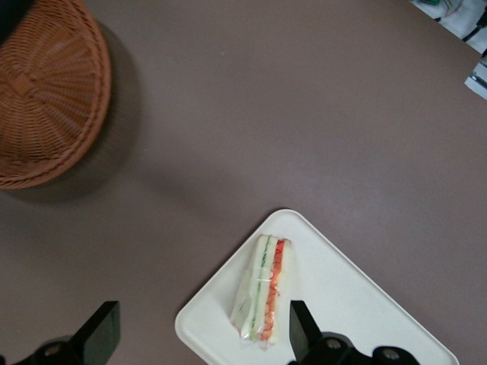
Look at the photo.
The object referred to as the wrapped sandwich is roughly 0.141 m long.
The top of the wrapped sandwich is 0.094 m above the work surface.
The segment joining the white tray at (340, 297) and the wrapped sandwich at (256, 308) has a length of 0.148 m.
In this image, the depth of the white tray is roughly 0.440 m.
